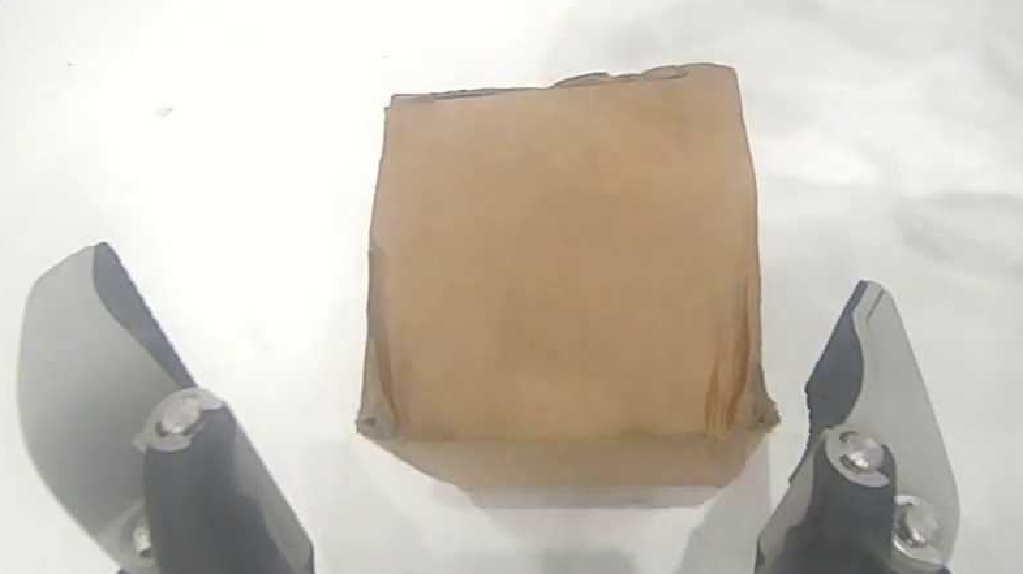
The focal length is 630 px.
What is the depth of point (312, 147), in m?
0.262
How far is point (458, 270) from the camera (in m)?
0.123
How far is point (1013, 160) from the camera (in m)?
0.205
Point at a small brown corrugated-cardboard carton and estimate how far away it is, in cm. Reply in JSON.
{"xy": [566, 254], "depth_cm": 12.0}
